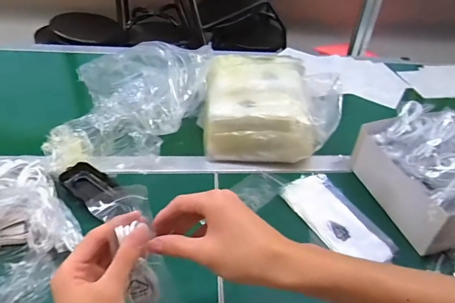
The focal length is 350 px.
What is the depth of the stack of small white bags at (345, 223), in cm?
54.7
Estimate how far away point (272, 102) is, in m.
0.615
